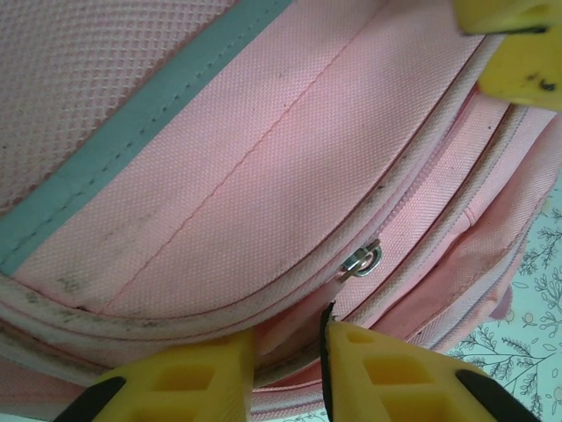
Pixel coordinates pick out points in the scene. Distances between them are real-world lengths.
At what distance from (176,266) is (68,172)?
2.9 cm

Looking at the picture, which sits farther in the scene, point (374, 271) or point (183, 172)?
point (374, 271)

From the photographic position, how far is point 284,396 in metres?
0.094

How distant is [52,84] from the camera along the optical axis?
0.065 m

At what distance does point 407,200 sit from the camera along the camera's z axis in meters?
0.093

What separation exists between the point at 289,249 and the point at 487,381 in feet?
0.149

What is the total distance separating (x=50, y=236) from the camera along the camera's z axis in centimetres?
6.8

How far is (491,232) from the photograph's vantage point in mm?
120

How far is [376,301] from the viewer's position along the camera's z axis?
0.103 m

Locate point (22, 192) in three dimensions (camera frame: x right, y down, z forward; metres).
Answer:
(-0.051, -0.004, 0.066)

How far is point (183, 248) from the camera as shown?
76 mm

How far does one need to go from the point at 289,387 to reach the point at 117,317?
0.164 feet

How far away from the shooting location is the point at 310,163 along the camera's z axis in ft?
0.267

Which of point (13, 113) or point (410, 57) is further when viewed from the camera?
point (410, 57)

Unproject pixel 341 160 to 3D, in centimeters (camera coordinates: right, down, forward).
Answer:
(1.4, -1.2, 8.2)

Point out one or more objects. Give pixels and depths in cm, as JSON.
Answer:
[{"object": "metal zipper slider", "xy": [364, 260], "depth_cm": 9.1}]

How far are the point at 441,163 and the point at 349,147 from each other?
0.110 feet
